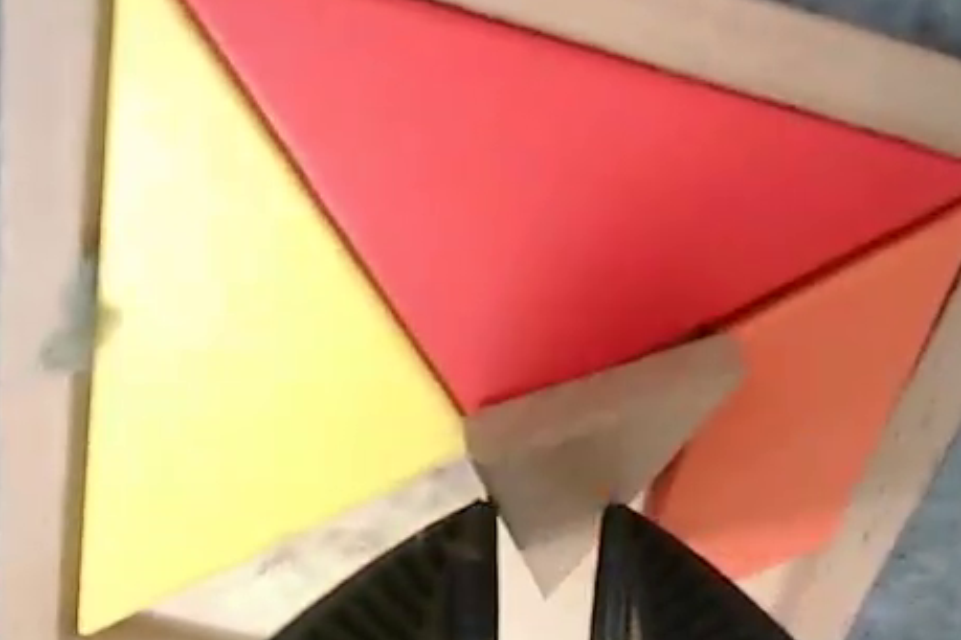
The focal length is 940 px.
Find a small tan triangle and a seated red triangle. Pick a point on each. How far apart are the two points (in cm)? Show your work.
Small tan triangle: at (601, 429), depth: about 11.4 cm
Seated red triangle: at (516, 174), depth: about 10.8 cm
Difference in the image plane: about 3.1 cm
Depth difference = 11.4 - 10.8 = 0.6 cm
Total distance = sqrt(difference in the image plane^2 + depth difference^2) = sqrt(3.1^2 + 0.6^2) = 3.2 cm
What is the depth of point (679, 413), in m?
0.12
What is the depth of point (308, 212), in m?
0.11
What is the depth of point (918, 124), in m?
0.11
